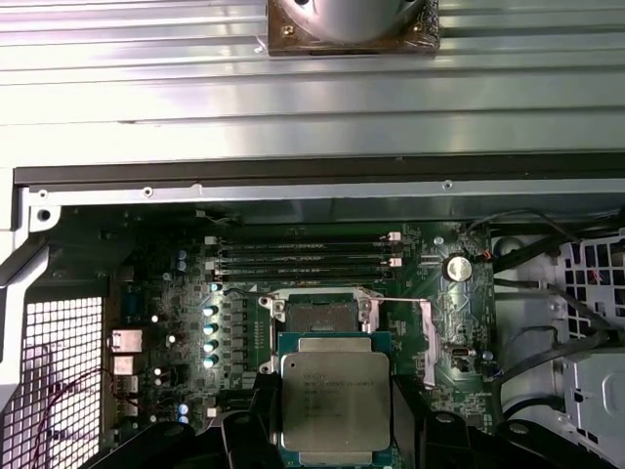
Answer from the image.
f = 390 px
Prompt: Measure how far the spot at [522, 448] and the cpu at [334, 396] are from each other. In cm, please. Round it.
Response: Roughly 7 centimeters in a straight line.

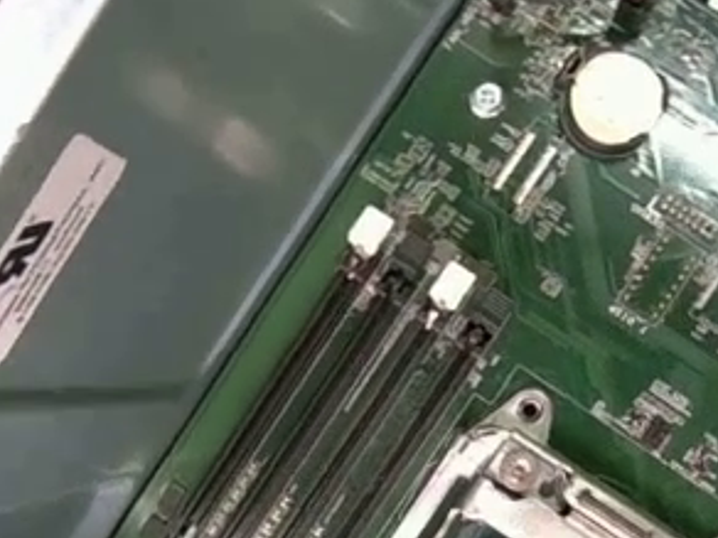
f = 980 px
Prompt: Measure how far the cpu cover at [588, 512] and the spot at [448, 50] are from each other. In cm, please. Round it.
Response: Roughly 11 centimeters in a straight line.

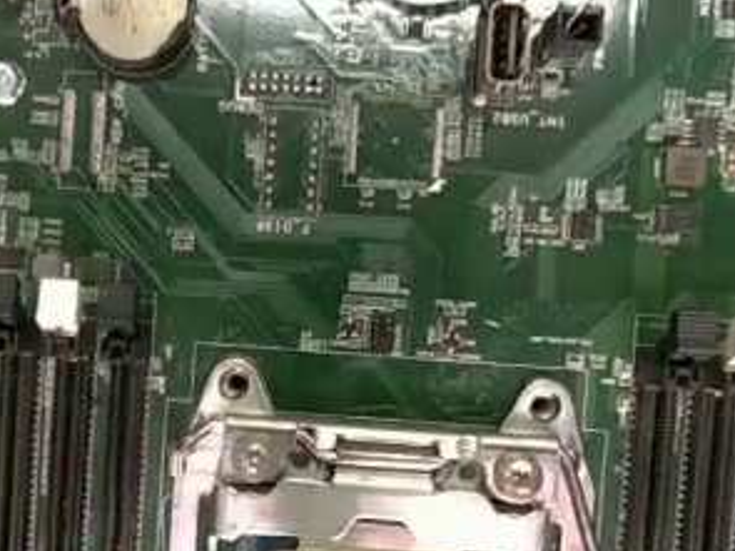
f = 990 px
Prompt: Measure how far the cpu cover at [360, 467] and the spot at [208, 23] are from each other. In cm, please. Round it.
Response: Roughly 8 centimeters in a straight line.

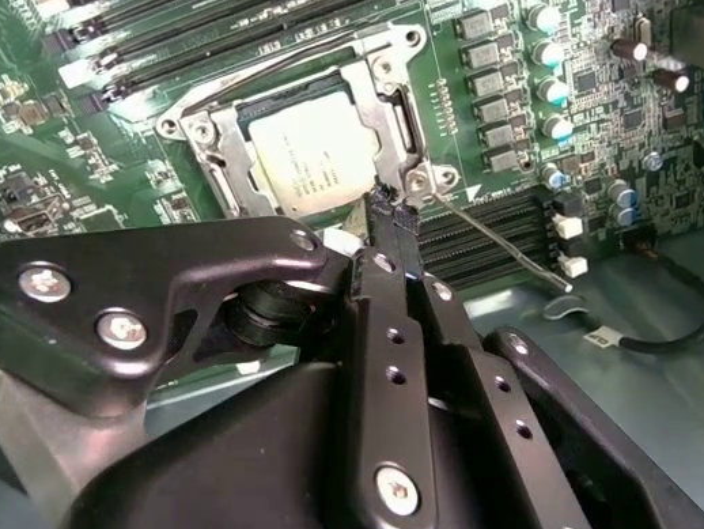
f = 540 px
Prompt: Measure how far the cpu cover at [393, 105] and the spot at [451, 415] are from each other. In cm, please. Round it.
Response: Roughly 13 centimeters in a straight line.

